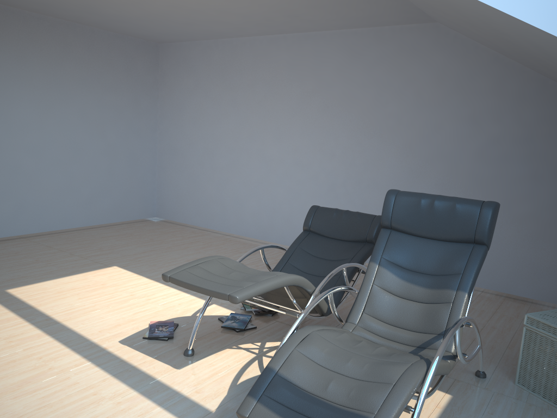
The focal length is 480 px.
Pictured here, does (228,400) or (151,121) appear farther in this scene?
(151,121)

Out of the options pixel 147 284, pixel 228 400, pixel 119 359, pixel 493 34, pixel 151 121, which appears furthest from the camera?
pixel 151 121

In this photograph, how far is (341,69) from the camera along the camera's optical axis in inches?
241

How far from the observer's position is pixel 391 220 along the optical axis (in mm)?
3367

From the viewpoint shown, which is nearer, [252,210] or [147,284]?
[147,284]

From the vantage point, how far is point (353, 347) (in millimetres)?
2532

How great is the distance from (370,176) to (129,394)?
159 inches

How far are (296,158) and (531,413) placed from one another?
4.35 m

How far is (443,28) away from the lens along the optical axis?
5372 millimetres

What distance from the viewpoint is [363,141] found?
604 centimetres

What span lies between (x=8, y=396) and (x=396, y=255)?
252 cm

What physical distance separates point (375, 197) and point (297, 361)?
12.8 ft

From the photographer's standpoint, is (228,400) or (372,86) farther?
(372,86)

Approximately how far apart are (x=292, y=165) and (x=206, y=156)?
1602 millimetres

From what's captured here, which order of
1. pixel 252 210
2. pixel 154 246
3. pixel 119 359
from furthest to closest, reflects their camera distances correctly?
1. pixel 252 210
2. pixel 154 246
3. pixel 119 359

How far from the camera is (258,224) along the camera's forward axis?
7099 millimetres

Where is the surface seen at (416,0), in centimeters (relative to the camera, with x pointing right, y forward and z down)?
(123, 429, -185)

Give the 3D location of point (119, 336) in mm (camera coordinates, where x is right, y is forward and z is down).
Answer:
(-1210, 3669, 966)

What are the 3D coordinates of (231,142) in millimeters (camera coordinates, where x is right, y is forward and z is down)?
(-699, 7246, -1001)

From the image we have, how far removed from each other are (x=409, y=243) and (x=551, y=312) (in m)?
1.08

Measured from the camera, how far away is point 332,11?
5.23 metres

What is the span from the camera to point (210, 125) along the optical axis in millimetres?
7459

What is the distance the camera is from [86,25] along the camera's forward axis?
22.4ft
